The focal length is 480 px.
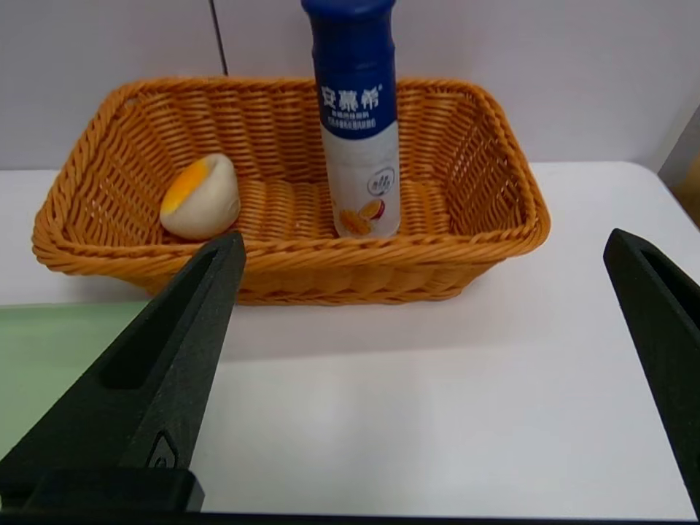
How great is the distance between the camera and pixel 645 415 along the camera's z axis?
0.959 ft

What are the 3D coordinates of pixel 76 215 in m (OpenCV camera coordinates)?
(-0.165, -0.028, 0.298)

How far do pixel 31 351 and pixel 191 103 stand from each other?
21.5 cm

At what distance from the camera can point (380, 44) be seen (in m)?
0.25

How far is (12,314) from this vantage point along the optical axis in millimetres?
342

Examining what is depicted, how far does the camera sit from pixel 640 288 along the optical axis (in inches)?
4.09

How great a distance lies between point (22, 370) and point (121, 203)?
0.12 meters

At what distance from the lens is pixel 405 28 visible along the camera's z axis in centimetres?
36.9

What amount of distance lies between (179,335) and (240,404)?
0.23 meters

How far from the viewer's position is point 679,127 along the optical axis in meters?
0.46

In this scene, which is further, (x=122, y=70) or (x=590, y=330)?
(x=122, y=70)

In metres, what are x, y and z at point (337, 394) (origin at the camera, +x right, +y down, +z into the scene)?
(-0.007, 0.085, 0.306)

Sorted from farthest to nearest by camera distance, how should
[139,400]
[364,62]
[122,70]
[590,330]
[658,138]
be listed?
[658,138]
[122,70]
[590,330]
[364,62]
[139,400]

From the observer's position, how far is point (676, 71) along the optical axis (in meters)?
0.41

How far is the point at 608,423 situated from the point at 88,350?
344mm

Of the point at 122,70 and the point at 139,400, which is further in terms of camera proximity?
the point at 122,70

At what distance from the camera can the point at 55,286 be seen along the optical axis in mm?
370
